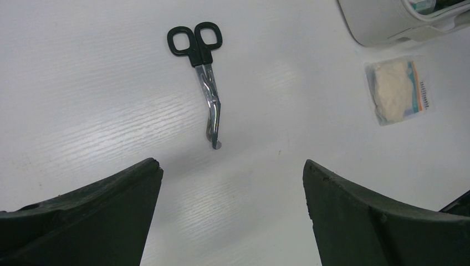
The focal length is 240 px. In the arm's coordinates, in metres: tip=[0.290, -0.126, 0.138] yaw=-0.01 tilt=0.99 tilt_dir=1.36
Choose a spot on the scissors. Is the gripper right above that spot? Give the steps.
Scissors: pixel (198, 51)
Where the gripper would land: (202, 157)
Offset right in the picture ≈ -0.008 m
Offset up in the picture ≈ 0.121 m
Picture right, in the arm's axes = (cos(yaw), sin(yaw)) = (cos(-0.01), sin(-0.01)) = (1.000, -0.010)
Picture up, in the arm's axes = (-sin(yaw), cos(yaw)) = (0.010, 1.000)
Move = offset right · picture right + offset up · picture up = -0.008 · (1.000, -0.010) + 0.121 · (0.010, 1.000) = (-0.007, 0.121) m
Target = tip + move = (0.290, -0.126) + (-0.007, 0.121) = (0.283, -0.005) m
Distance to move = √((-0.007)² + 0.121²) = 0.121 m
Lined up (within 0.02 m)? 0.121 ≥ 0.02, so no
